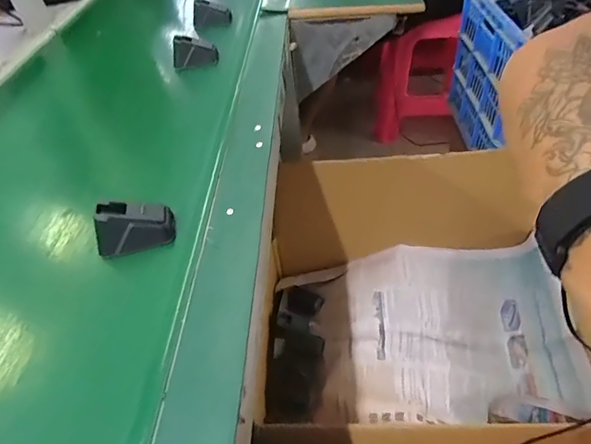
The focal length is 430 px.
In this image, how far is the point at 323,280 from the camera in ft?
2.737

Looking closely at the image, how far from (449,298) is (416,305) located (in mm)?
64

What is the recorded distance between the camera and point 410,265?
79.8 cm

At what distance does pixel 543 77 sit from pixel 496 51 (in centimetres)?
64.5

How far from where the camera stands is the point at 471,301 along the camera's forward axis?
776 millimetres

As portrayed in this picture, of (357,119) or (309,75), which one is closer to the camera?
(309,75)

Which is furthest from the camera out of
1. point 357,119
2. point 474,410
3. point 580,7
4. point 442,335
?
point 357,119

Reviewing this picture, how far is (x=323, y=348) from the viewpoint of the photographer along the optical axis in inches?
29.19

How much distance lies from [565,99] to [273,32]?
56.4 centimetres

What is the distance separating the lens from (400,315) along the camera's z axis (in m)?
0.751

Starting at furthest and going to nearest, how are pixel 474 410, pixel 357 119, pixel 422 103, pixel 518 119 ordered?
pixel 357 119 → pixel 422 103 → pixel 474 410 → pixel 518 119

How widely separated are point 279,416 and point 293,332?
0.467ft

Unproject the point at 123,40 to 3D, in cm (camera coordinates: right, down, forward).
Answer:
(-43.9, -46.2, 109.6)

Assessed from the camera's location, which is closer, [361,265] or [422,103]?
[361,265]

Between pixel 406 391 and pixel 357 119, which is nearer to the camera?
pixel 406 391

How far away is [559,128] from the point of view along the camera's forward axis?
214 mm

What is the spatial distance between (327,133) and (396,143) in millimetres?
297

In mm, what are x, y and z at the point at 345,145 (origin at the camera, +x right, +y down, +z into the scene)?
(197, -302, 1693)

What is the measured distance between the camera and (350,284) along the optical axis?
2.695 feet

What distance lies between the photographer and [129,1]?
4.083 ft

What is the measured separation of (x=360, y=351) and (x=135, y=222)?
48.0cm

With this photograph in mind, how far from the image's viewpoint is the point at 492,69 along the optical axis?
82.2 cm

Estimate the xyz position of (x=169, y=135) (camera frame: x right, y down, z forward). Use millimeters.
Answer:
(-350, -239, 1192)
